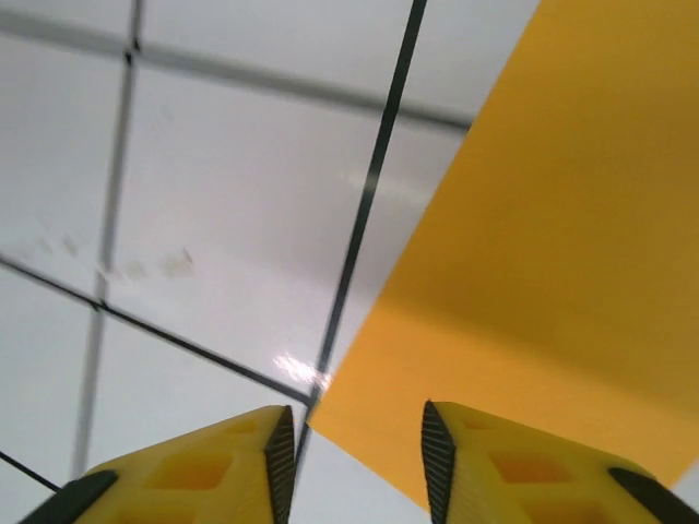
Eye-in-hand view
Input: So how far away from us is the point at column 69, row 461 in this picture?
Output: 0.199 meters or so.
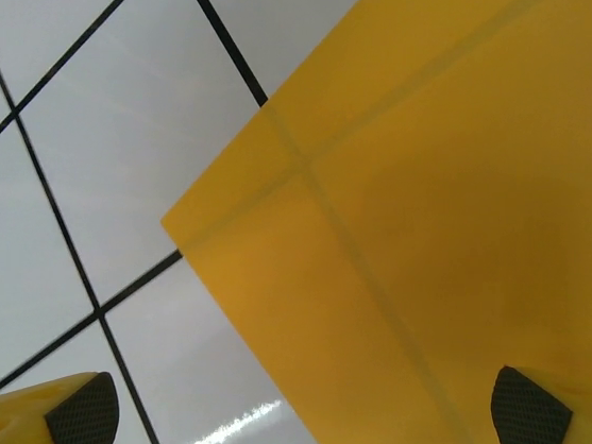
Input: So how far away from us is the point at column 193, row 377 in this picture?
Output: 0.143 meters or so.
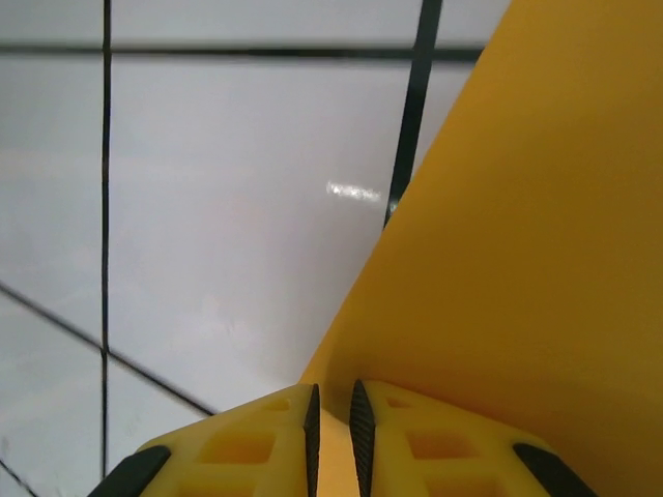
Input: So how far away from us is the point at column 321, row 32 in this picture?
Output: 0.085 meters or so.
